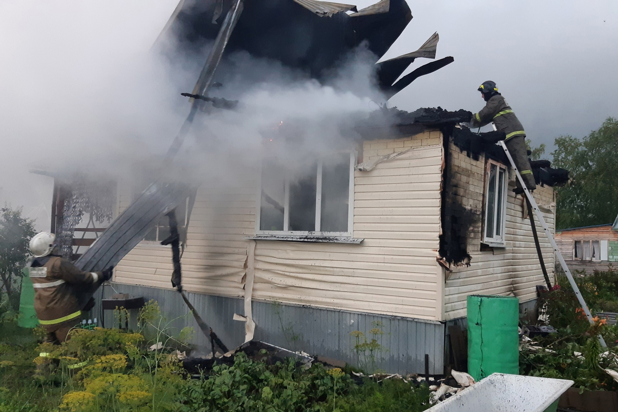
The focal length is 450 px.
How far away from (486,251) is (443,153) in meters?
2.31

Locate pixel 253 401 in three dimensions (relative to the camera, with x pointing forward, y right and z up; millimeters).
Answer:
(4848, -596, -2114)

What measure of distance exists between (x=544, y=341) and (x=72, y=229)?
10.8 metres

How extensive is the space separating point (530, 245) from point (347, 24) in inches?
237

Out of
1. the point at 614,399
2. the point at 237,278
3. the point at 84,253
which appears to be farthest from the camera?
the point at 237,278

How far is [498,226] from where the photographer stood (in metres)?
8.26

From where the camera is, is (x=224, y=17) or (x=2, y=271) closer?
(x=224, y=17)

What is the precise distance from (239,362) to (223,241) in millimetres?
2628

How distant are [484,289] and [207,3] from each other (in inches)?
260

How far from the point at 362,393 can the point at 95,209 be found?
8.31 meters

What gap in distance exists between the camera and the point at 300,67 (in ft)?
26.9

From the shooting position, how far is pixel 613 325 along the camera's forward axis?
877cm

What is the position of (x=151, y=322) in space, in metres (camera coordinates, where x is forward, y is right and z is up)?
(7.69, -2.70, -1.99)

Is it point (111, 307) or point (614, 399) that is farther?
point (111, 307)

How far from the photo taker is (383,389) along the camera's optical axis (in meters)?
5.36

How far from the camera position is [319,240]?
6855mm

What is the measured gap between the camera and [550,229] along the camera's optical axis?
10844 millimetres

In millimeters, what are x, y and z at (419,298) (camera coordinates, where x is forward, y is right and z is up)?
(6129, 1515, -1259)

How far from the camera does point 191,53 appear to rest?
8.13 m

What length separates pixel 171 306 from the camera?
8.74 m

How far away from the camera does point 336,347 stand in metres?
6.70

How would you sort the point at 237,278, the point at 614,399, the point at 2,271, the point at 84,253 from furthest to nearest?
1. the point at 2,271
2. the point at 237,278
3. the point at 84,253
4. the point at 614,399

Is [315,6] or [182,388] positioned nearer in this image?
[182,388]
